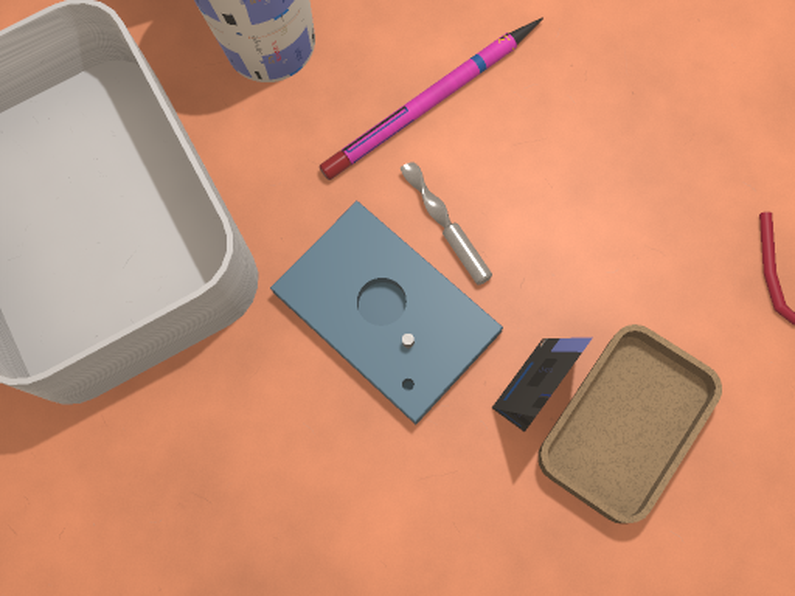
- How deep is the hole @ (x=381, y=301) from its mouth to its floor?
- 0.9cm
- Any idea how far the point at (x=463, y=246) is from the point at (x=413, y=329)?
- 5.1cm
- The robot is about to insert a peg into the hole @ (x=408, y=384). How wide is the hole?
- 0.6cm
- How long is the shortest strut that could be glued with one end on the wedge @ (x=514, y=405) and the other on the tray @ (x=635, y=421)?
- 0.8cm
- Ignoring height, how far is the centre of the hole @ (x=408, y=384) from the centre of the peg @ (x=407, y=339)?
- 2.1cm
